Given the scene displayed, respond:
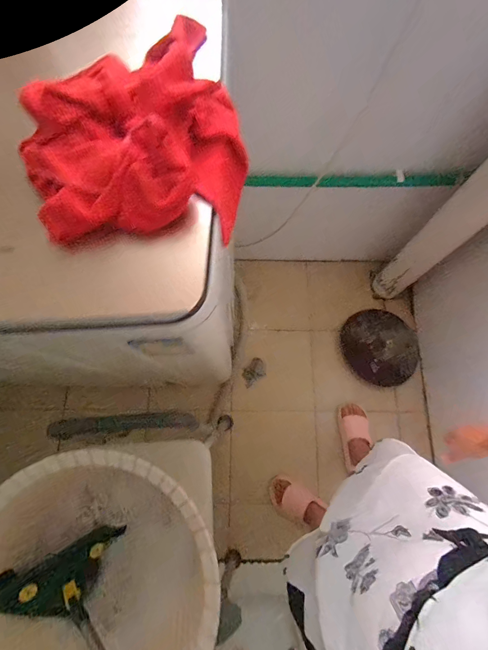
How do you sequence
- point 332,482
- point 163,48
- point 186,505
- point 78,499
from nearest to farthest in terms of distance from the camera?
point 163,48 < point 186,505 < point 78,499 < point 332,482

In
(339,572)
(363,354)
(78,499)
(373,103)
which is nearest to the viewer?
(339,572)

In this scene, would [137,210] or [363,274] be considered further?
[363,274]

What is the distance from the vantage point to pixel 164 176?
0.857 ft

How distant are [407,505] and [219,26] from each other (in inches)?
28.13

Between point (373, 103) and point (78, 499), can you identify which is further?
point (373, 103)

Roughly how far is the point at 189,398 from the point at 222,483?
31.4cm

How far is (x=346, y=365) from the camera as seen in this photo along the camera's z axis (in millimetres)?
1155

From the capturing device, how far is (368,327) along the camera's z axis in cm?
118.0

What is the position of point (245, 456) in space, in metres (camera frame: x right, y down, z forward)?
(0.004, 0.459, 1.071)

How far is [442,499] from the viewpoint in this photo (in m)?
0.471

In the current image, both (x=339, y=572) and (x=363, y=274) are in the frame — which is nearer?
(x=339, y=572)

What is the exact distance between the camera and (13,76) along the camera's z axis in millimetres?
555

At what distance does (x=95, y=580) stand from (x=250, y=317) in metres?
0.847

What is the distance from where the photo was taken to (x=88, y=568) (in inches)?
23.51

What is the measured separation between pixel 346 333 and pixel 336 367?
13.9cm

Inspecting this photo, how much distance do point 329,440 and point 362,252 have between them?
71.0 centimetres

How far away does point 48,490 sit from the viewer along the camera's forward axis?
0.620 metres

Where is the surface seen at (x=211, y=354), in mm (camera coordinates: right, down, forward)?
(-112, 103, 1075)

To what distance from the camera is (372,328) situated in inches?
46.45

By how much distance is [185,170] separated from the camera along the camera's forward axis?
0.868ft

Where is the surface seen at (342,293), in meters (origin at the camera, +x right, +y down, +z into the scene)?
(0.402, -0.130, 1.262)

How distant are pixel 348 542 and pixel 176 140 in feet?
1.909
